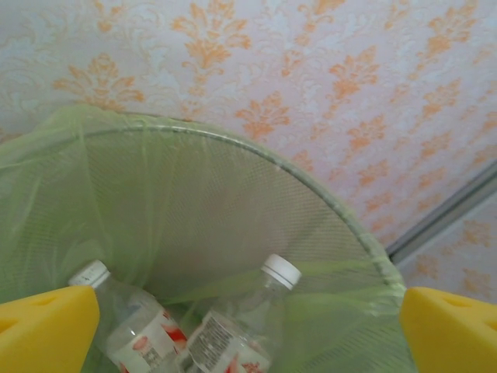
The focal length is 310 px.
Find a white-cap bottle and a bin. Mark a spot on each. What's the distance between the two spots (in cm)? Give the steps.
White-cap bottle: pixel (238, 337), depth ≈ 23.3 cm
Bin: pixel (183, 205), depth ≈ 28.6 cm
Gap in the image plane ≈ 11.1 cm
Depth gap = 28.6 - 23.3 = 5.3 cm
Distance = sqrt(gap in the image plane^2 + depth gap^2) = sqrt(11.1^2 + 5.3^2) = 12.3 cm
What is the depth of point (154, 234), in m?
0.300
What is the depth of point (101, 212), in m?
0.239
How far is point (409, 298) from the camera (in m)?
0.090
